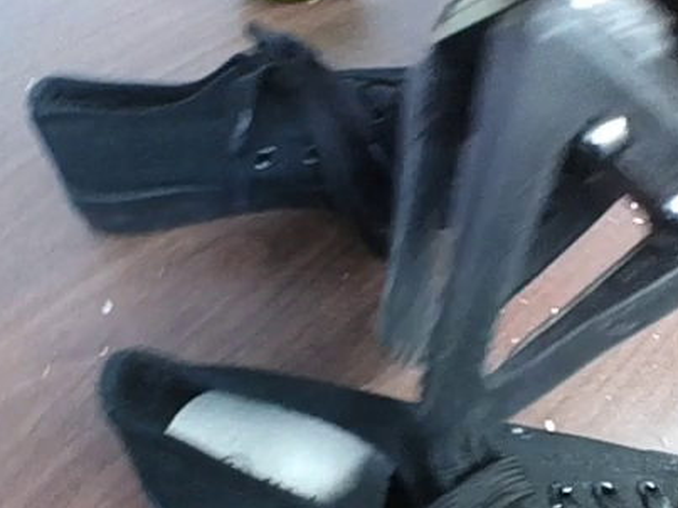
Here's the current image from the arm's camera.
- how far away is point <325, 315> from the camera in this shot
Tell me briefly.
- From the viewpoint of this photo, point <325, 315> is 23.1 cm away.
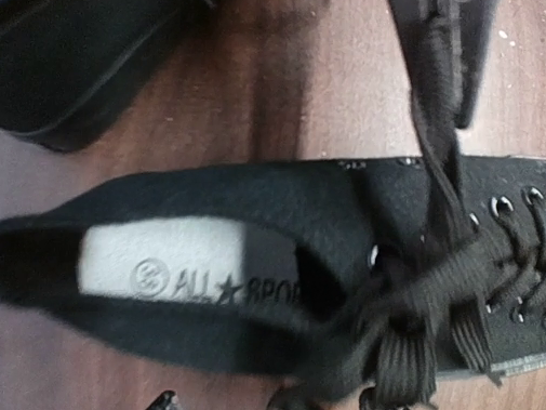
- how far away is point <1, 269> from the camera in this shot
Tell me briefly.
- From the viewpoint of this photo, point <1, 269> is 7.1 cm away.
